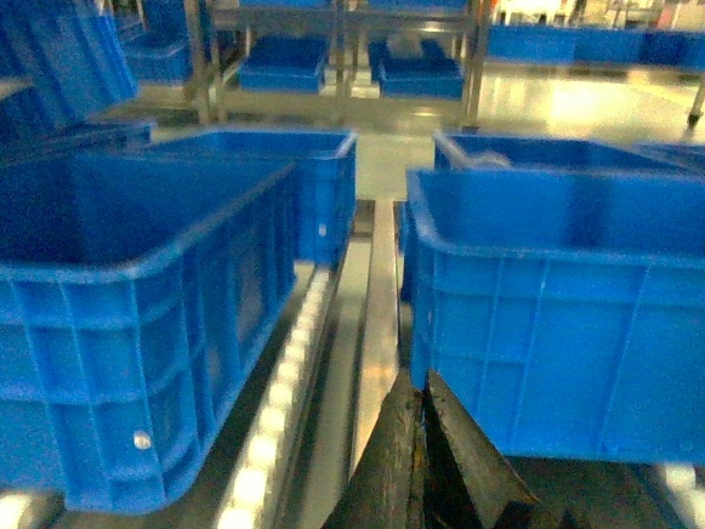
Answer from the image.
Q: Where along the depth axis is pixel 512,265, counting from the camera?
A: 301 millimetres.
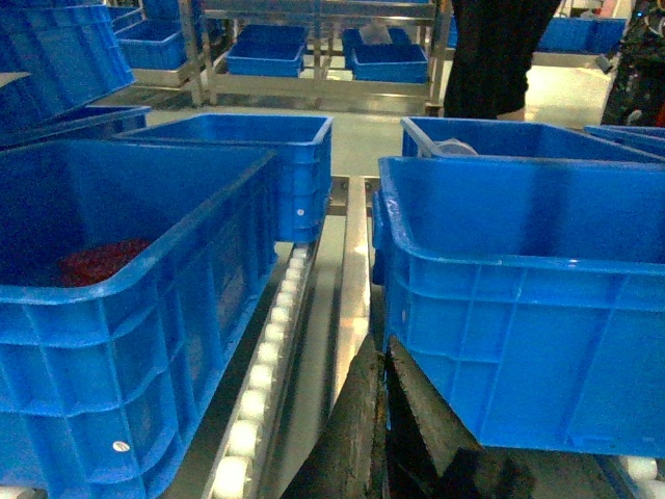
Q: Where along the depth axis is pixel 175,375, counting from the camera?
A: 305 millimetres.
